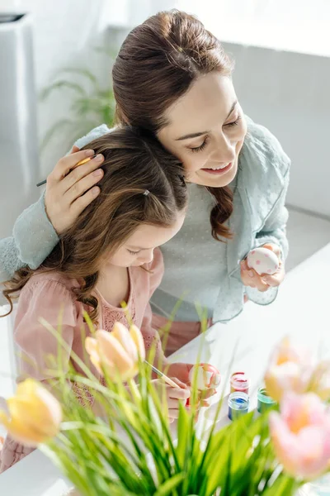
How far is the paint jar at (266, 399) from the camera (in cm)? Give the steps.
Endpoints: (262, 387), (262, 413)
Actual size ≈ 4.0 cm
Size in pixels = 413 - 387 = 26 px
Focal length ≈ 620 px
Depth = focal length · actual size / size in pixels = 620 · 4.0 / 26 = 95.4 cm
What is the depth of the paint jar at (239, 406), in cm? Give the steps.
Endpoints: (234, 392), (234, 420)
Actual size ≈ 4.5 cm
Size in pixels = 420 - 392 = 28 px
Depth = focal length · actual size / size in pixels = 620 · 4.5 / 28 = 99.6 cm
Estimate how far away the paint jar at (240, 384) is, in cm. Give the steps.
Endpoints: (239, 371), (239, 392)
Actual size ≈ 3.4 cm
Size in pixels = 392 - 371 = 21 px
Depth = focal length · actual size / size in pixels = 620 · 3.4 / 21 = 100.4 cm
